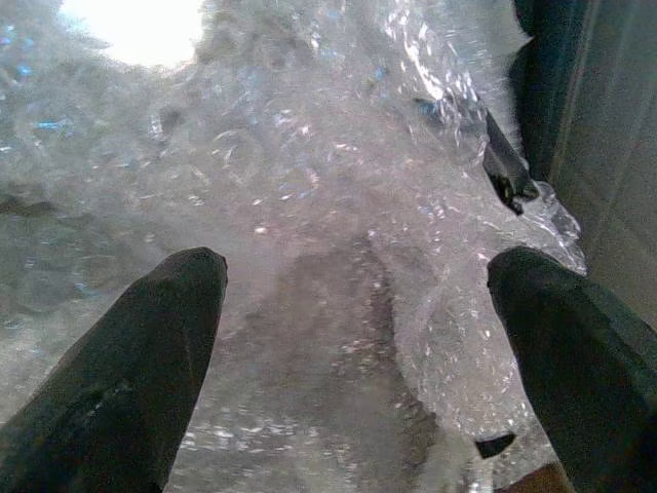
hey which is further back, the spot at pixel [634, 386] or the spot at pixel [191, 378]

the spot at pixel [191, 378]

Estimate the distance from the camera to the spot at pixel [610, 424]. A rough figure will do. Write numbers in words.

six centimetres

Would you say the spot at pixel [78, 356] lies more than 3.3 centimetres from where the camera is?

yes

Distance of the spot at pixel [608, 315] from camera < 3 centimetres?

no

